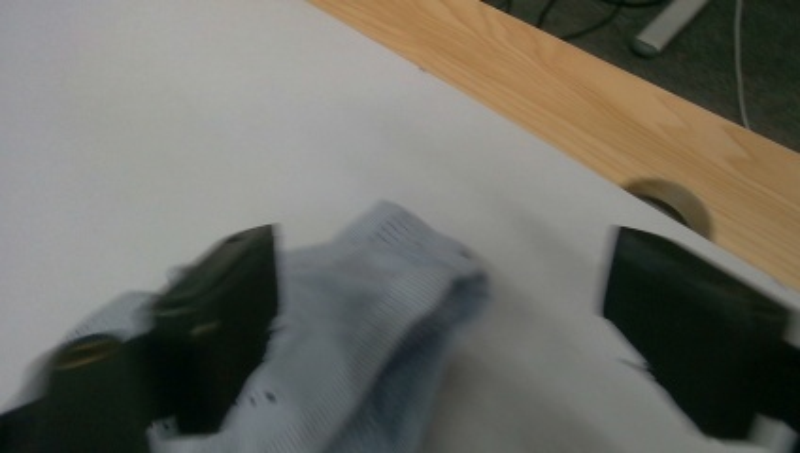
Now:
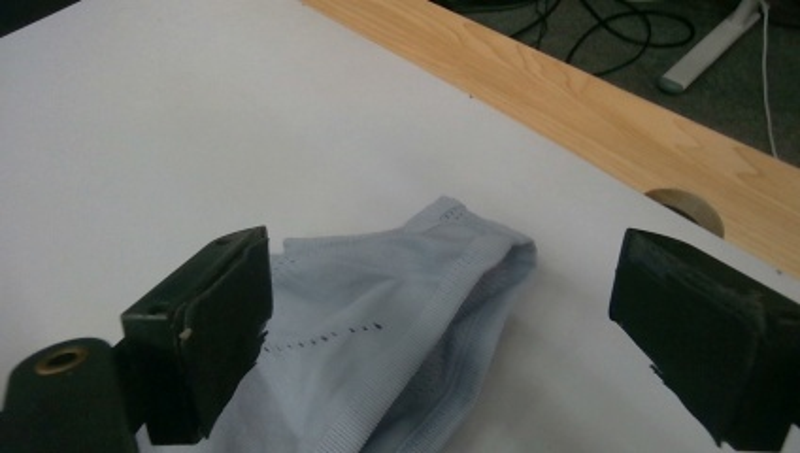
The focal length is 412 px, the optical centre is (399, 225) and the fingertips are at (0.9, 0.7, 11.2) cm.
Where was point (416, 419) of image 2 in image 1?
out of view
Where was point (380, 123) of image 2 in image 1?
[314, 106]
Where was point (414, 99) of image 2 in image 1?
[355, 74]
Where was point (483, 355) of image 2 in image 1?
[419, 409]
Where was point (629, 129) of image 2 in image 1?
[606, 106]
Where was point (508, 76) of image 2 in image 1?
[468, 43]
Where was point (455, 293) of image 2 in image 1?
[379, 346]
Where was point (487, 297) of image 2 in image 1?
[433, 334]
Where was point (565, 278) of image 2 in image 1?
[530, 298]
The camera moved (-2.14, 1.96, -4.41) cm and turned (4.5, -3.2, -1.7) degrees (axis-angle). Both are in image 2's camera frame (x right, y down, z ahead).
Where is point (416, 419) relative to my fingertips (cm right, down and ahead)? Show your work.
In image 1: out of view, so can't triangulate
Depth by eye ≈ 17.2 cm
Right of the camera = (x − centre x) × depth ÷ focal length = (416 − 399) × 17.2 ÷ 412 = 0.7 cm
Down from the camera = (y − centre y) × depth ÷ focal length = (419 − 225) × 17.2 ÷ 412 = 8.1 cm
Offset = (right, down, depth) − fingertips = (0.7, 8.1, 17.2) − (0.9, 0.7, 11.2) = (-0.2, 7.4, 6.0) cm
Is that point where the fingertips would close? no
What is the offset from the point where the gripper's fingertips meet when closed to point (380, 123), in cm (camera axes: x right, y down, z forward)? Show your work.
In image 1: (314, 106)
Lens distortion: small
With the camera's turn undone = (314, 106) rotated by (-4.5, 3.2, 1.7) degrees = (342, 139)
Shift in x = 342 − 380 = -38 px
Pixels from centre = 342 − 399 = -57 px
Depth = (focal length × move right − pixels from centre × move ahead) ÷ shift = (412 × (-2.14) − (-57) × (-4.41)) ÷ (-38) = (-881.68 − 251.37) ÷ (-38) = -1133.05 ÷ (-38) = 29.8 cm
Right of the camera = (x − centre x) × depth ÷ focal length = (380 − 399) × 29.8 ÷ 412 = -1.4 cm
Down from the camera = (y − centre y) × depth ÷ focal length = (123 − 225) × 29.8 ÷ 412 = -7.4 cm
Offset = (right, down, depth) − fingertips = (-1.4, -7.4, 29.8) − (0.9, 0.7, 11.2) = (-2.3, -8.1, 18.6) cm
Is that point where the fingertips would close? no
